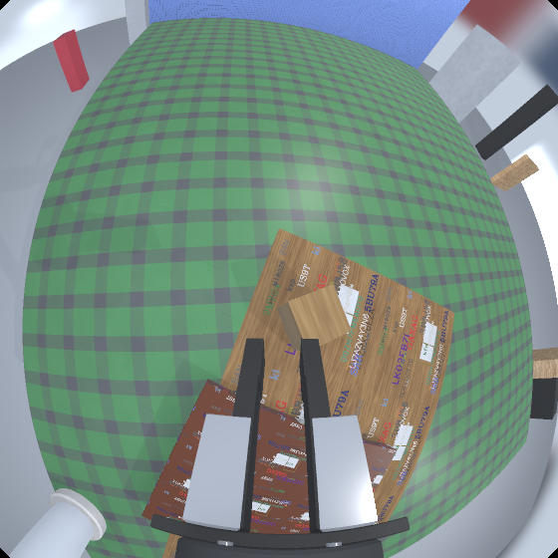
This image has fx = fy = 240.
How far from the surface at (386, 157) is the surface at (449, 95)?
(1) 51 cm
(2) 102 cm
(3) 202 cm
(4) 26 cm
Answer: (3) 202 cm
I'm wondering how far the surface at (228, 398) is from the block at (314, 317).
(1) 12 cm
(2) 5 cm
(3) 2 cm
Answer: (1) 12 cm
At what distance from the camera does the surface at (161, 364) appear?
(1) 42 cm
(2) 23 cm
Answer: (2) 23 cm
the depth at the block at (314, 317)?
(1) 100 cm
(2) 22 cm
(3) 212 cm
(4) 48 cm
Answer: (2) 22 cm
Straight-line distance, the surface at (161, 364) to the surface at (77, 270)?
(1) 7 cm
(2) 16 cm
(3) 11 cm
Answer: (2) 16 cm
Does the gap between the lens and the surface at (323, 307) exceed 50 cm?
(1) No
(2) Yes
Answer: (1) No
Does the camera see the surface at (73, 189) at a greater distance than the surface at (449, 95)?
(1) No
(2) Yes
Answer: (1) No
